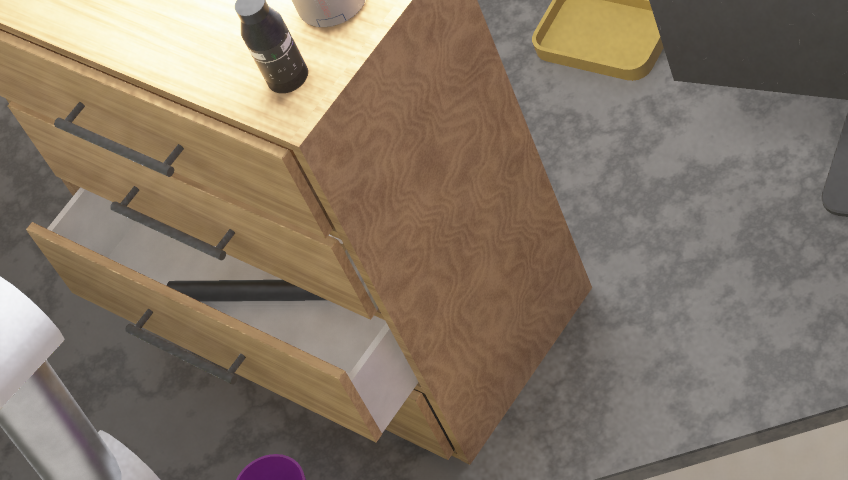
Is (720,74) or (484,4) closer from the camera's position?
(720,74)

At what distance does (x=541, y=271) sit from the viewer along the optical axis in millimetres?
2610

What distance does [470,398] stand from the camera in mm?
2578

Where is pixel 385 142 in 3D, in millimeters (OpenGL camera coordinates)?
(-38, 97, -2260)

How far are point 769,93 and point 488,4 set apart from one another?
1.407 ft

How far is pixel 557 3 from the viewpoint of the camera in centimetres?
298.0

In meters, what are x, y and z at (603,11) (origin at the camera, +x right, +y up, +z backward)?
(0.236, 0.300, -2.968)

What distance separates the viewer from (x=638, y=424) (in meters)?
2.60

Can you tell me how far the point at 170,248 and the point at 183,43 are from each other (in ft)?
1.66

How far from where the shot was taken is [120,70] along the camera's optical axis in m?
2.27

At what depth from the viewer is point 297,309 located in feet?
8.59

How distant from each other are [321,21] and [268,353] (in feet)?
1.38

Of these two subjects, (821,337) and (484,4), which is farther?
(484,4)

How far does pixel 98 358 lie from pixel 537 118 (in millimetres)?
639

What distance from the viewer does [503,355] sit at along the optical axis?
2606mm

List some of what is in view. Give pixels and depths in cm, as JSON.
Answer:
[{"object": "bottle", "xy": [271, 46], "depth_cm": 213.5}]

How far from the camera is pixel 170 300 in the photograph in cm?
250.9

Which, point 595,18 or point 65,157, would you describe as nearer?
point 65,157
